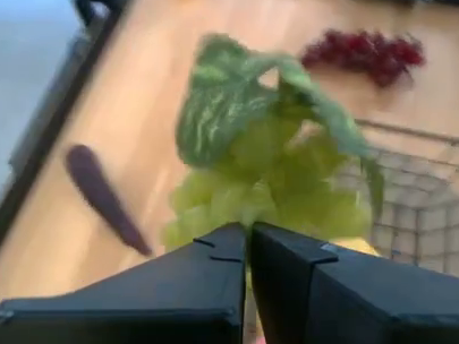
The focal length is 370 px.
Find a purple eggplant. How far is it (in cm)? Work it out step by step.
Position in the image: (83, 165)
Edges: (72, 148), (130, 247)
Size in pixels = √((130 - 72)² + (247 - 148)²) = 115 px
Physical size ≈ 14.2 cm
Distance from the camera = focal length · physical size / size in pixels = 370 · 14.2 / 115 = 45.7 cm
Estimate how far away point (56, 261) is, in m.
0.436
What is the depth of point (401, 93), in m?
0.495
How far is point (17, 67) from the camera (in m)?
1.582
